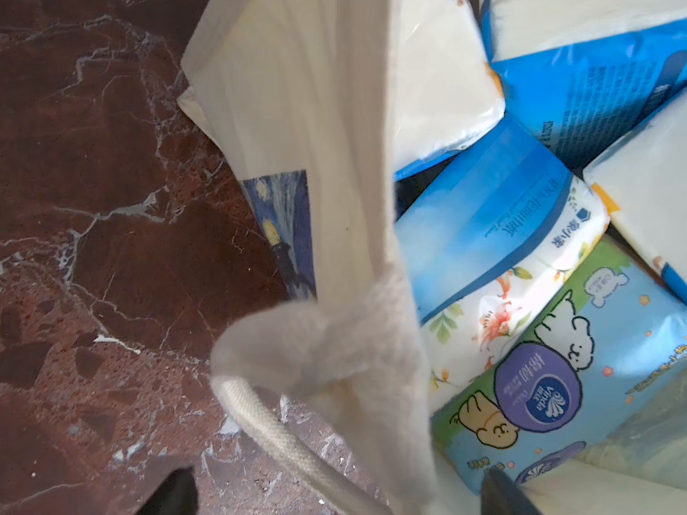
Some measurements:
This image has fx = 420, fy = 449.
nearer the camera? the point at <414, 227> or the point at <198, 413> point at <414, 227>
Compute the norm of the vector from the point at <198, 413> to the point at <491, 144>. Answer in centimetres. Leave out the unit. 24.0
Straight-line distance, the point at <627, 216> to the point at <4, 392>, in centimetres? Leave out the unit. 32.3
The point at <491, 144> and the point at <177, 74>: which is further from the camera? point at <177, 74>
